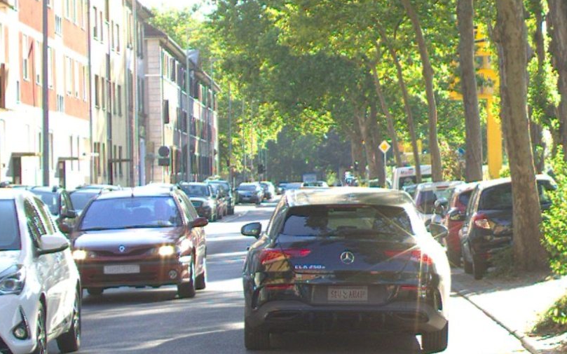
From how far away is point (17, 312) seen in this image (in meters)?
19.0

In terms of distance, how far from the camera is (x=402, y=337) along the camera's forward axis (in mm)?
20051

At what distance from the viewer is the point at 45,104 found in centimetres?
7368

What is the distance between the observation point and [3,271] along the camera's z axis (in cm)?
1931

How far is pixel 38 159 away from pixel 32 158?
121 centimetres

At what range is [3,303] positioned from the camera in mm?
18960

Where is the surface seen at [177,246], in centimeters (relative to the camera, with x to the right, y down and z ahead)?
(-139, 90, 3160)

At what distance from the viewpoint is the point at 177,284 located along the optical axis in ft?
102

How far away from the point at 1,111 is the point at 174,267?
30996 millimetres

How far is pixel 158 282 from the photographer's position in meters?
31.1

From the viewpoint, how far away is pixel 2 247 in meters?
19.5

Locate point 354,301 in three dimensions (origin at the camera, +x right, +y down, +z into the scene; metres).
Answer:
(0.59, 1.02, 19.81)

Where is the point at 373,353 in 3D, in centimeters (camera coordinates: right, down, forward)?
(83, 160, 2184)

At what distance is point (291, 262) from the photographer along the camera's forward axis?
19959mm
